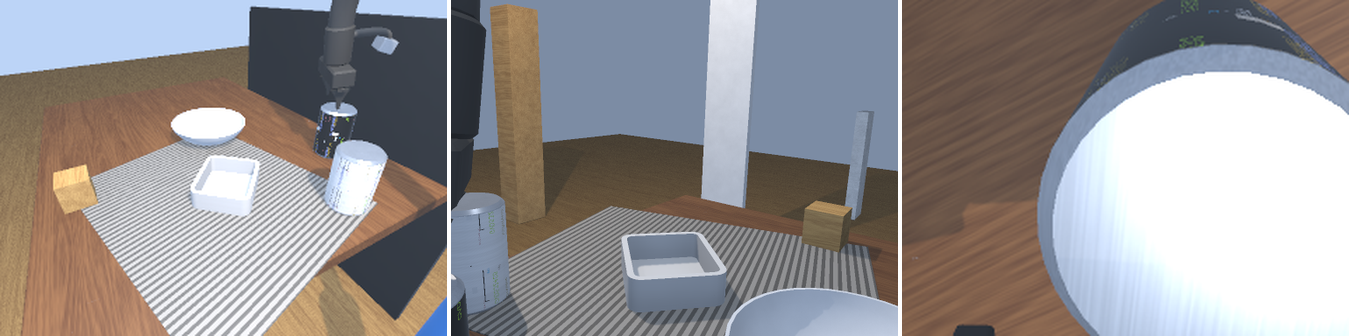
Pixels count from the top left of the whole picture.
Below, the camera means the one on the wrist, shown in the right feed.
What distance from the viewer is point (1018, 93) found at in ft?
0.754

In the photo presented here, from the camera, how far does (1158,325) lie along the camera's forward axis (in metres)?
0.130

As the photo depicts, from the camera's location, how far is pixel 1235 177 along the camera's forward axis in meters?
0.117

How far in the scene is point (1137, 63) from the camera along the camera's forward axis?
115 millimetres

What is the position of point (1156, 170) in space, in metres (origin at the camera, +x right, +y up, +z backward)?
(0.006, 0.000, -0.118)

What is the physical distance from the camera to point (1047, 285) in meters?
0.258

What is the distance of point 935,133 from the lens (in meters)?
0.239

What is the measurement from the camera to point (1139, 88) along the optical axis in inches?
4.44

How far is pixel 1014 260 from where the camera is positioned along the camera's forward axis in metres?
0.256

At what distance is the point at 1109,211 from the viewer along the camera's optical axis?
4.78 inches

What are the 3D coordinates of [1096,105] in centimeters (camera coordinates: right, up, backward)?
(-0.5, 1.2, -11.6)
